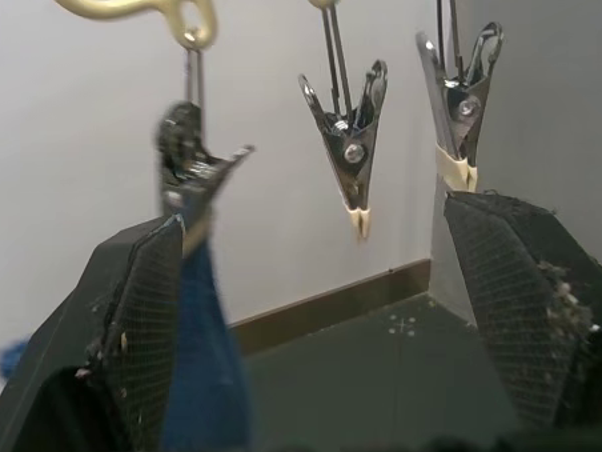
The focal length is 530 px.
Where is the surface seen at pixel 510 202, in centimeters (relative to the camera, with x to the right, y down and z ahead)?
(3.6, -0.4, 9.2)

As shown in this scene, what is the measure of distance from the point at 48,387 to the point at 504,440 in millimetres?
52

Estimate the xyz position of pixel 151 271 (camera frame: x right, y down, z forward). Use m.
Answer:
(-0.024, 0.007, 0.082)

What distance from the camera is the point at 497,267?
3.38 inches

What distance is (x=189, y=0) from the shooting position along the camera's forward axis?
0.20 metres

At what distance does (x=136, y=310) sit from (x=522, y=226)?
0.194ft

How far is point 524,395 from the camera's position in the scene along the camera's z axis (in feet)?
0.26

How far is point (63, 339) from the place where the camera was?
2.60 inches

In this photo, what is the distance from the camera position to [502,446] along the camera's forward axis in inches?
2.21

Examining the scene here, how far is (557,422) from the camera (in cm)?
7.3

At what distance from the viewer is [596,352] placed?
6.6 centimetres

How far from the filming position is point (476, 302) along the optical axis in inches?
3.85

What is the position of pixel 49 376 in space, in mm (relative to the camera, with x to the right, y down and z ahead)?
(-30, 18, 62)

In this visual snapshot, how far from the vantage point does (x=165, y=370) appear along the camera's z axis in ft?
0.28

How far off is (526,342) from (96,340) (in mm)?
60
